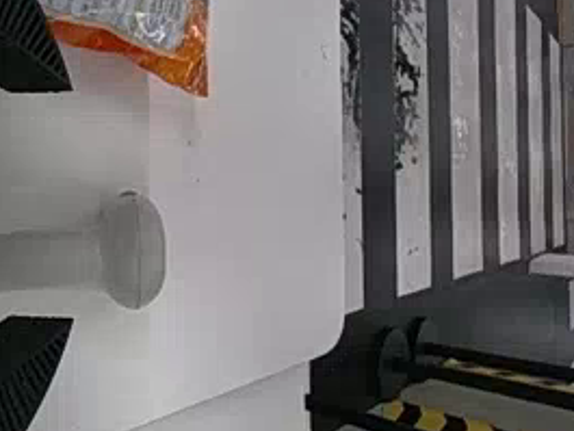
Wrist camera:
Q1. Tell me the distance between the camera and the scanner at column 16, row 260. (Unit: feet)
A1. Approximately 0.8 feet.

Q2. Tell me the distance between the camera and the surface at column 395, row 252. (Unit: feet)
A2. Approximately 7.7 feet.

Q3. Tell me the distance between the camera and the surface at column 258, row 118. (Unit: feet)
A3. Approximately 1.4 feet.

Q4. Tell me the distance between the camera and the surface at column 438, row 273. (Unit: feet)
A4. Approximately 9.0 feet.

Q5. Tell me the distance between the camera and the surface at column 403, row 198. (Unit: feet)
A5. Approximately 7.9 feet.

